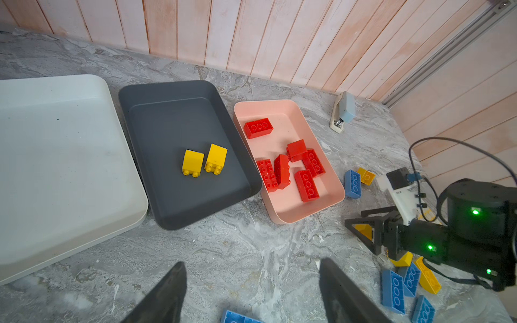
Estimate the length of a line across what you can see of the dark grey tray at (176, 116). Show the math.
Actual size ≈ 26.5 cm
Opposite edges: (162, 83), (214, 212)
Size in the image = √((214 - 162)² + (212 - 83)²) = 139 px
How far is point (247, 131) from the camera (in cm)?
41.3
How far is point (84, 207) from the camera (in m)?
0.266
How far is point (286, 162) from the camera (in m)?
0.387
